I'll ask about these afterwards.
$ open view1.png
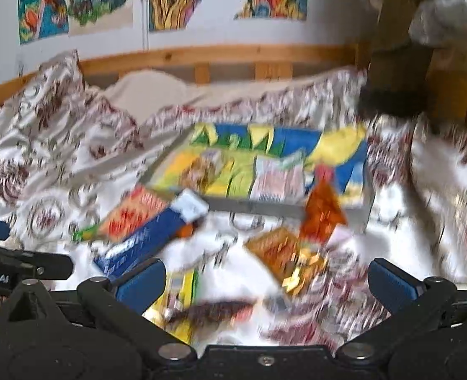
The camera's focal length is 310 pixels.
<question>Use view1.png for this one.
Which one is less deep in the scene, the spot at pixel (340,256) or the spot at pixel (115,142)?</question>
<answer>spot at pixel (340,256)</answer>
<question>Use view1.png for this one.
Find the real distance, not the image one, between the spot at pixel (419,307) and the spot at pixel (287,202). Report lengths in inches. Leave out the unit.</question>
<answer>13.9</answer>
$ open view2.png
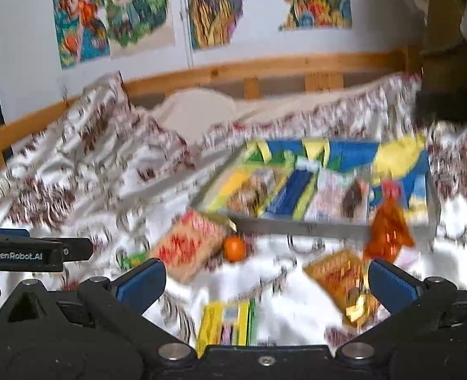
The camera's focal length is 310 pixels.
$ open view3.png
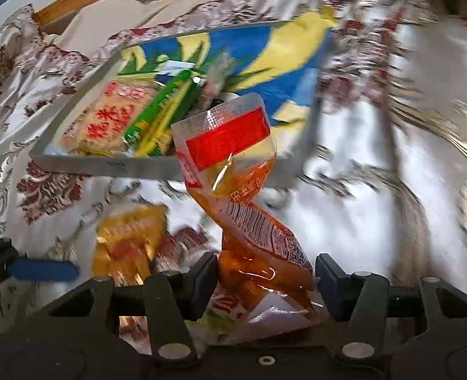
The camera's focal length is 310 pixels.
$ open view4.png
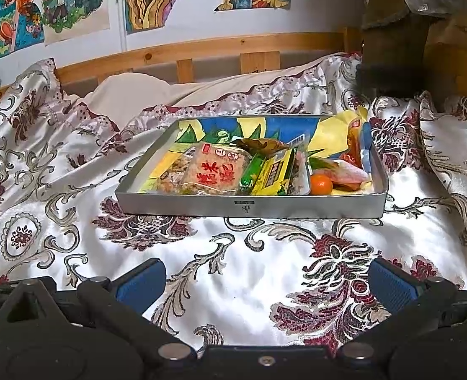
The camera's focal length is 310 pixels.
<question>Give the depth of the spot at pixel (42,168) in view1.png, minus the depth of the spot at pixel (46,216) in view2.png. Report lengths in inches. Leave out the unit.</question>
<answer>3.4</answer>
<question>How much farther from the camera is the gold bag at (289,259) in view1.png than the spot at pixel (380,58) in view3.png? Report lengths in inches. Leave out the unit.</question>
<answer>3.9</answer>
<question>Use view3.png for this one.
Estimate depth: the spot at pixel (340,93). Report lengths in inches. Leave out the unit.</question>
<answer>10.0</answer>
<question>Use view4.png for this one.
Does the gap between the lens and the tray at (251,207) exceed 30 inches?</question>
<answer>Nope</answer>
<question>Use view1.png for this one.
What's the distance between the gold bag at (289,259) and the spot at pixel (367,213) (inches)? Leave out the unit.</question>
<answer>5.3</answer>
